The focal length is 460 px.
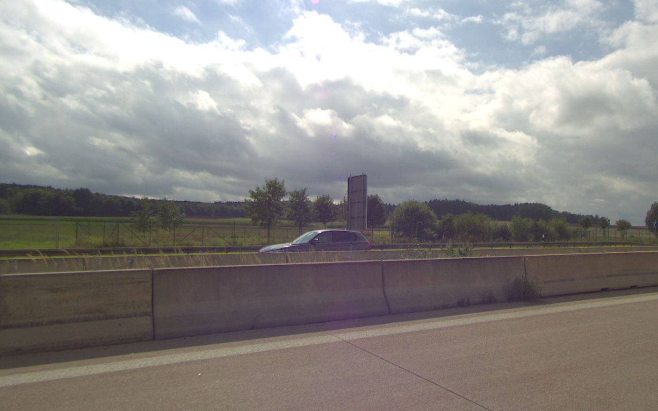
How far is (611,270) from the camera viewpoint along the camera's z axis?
10586mm

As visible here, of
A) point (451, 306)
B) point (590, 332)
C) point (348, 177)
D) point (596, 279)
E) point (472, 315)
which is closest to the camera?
point (590, 332)

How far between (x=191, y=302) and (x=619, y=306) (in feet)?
23.4

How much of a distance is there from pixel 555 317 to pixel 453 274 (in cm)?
189

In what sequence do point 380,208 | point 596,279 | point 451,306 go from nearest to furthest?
point 451,306 → point 596,279 → point 380,208

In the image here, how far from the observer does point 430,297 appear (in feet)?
25.5

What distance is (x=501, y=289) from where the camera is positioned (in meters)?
8.62

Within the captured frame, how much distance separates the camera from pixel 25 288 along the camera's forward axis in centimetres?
521

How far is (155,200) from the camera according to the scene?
4974cm

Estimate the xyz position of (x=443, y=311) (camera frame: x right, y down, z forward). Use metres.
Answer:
(1.80, 1.60, 7.15)

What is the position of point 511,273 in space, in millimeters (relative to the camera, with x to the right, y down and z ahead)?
(3516, 1271, 8730)

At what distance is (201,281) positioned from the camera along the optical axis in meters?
6.12

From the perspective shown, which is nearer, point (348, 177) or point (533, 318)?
point (533, 318)

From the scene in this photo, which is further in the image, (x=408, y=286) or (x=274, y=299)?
(x=408, y=286)

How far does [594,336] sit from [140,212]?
153ft

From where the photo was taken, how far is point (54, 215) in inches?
1197

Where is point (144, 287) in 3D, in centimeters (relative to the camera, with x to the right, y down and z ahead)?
(-227, 98, 575)

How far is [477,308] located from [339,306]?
95.4 inches

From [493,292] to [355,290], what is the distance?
10.0 ft

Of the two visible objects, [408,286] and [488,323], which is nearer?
[488,323]

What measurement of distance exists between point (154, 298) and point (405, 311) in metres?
3.71

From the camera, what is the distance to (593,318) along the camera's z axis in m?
6.83

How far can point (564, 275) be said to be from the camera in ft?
31.8
